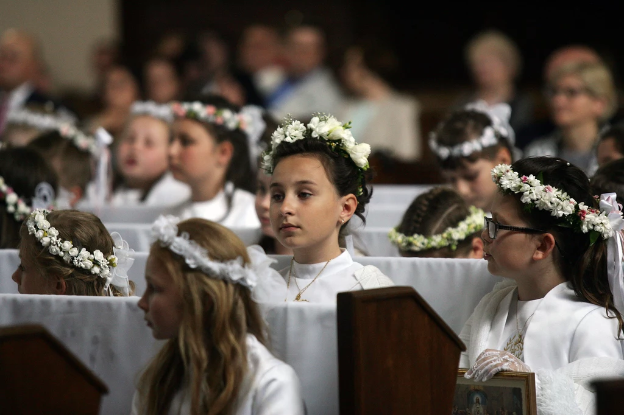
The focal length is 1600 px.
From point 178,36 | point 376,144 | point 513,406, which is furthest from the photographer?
point 178,36

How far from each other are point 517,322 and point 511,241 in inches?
11.2

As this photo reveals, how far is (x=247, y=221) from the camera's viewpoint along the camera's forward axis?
27.8 feet

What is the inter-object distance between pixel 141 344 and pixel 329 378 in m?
0.61

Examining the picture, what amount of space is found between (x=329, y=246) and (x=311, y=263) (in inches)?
3.6

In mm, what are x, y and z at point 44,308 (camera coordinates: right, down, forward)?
(-759, 287, 4543)

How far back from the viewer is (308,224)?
5105 millimetres

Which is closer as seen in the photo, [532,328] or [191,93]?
[532,328]

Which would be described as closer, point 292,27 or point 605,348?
point 605,348

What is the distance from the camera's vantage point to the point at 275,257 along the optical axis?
568cm

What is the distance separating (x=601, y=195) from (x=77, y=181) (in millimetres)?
5440

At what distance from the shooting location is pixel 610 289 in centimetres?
480

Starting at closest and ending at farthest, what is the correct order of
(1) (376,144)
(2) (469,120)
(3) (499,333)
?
(3) (499,333), (2) (469,120), (1) (376,144)

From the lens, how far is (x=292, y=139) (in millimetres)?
5316

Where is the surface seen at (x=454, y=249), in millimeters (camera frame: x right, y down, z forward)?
(544, 162, 6133)

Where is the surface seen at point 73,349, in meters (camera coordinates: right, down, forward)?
(-0.68, 0.41, 4.59)

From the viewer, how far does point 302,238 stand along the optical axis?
201 inches

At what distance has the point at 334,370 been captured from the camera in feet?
13.8

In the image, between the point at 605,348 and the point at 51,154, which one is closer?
the point at 605,348

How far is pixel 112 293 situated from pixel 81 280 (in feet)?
0.51

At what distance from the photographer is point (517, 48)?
17.2 metres

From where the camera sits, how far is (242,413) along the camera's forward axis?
3881 millimetres

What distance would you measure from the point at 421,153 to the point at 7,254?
9.73m
